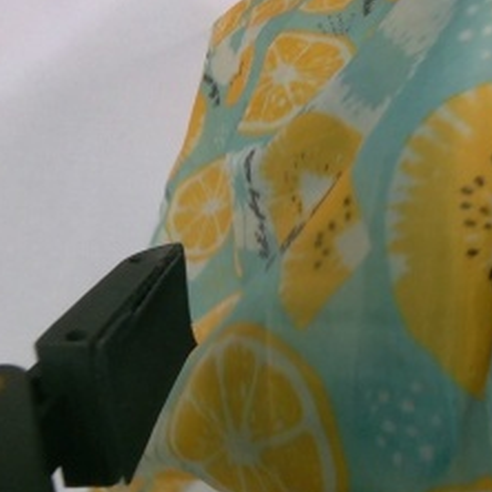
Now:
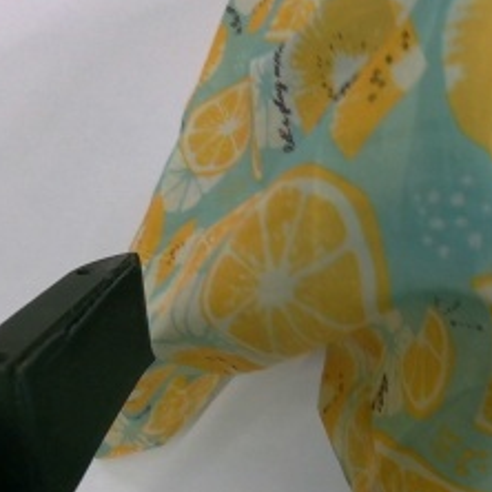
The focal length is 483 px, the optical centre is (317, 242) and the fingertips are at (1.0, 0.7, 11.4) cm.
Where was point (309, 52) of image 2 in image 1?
[275, 165]
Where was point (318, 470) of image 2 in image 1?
out of view
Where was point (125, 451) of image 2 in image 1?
out of view
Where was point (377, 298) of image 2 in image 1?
[337, 489]
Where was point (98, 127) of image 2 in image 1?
[81, 188]
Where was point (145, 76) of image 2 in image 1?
[127, 131]
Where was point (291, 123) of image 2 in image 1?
[266, 228]
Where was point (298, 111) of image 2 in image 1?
[271, 219]
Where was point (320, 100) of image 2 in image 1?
[290, 213]
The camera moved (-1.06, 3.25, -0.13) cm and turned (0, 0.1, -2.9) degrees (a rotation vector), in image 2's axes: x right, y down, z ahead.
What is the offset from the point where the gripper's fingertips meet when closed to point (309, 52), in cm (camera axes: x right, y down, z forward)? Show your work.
In image 1: (275, 165)
Lens distortion: small
Without the rotation = (275, 165) rotated by (0, -0.1, 2.9) degrees = (278, 163)
Disparity in y = 163 - 52 = 111 px
Pixels from centre = 163 - 242 = -79 px
Depth = (focal length × move down - pixels from centre × move ahead) / disparity = (483 × 3.25 - (-79) × (-0.13)) / 111 = (1569.75 - 10.27) / 111 = 1559.48 / 111 = 14.0 cm
Right of the camera = (x - centre x) × depth / focal length = (309 - 317) × 14.0 / 483 = -0.2 cm
Down from the camera = (y - centre y) × depth / focal length = (52 - 242) × 14.0 / 483 = -5.5 cm
From the fingertips = (right, down, depth) - fingertips = (-0.2, -5.5, 14.0) - (1.0, 0.7, 11.4) = (-1.2, -6.2, 2.6) cm
Between the fingers? no
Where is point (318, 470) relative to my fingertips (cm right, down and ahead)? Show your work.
In image 1: out of view, so can't triangulate
Depth by eye ≈ 29.9 cm
Right of the camera ≈ 0.0 cm
Down from the camera ≈ 14.3 cm
From the fingertips = (right, down, depth) - fingertips = (0.0, 14.3, 29.9) - (1.0, 0.7, 11.4) = (-1.0, 13.6, 18.5) cm
Between the fingers? no
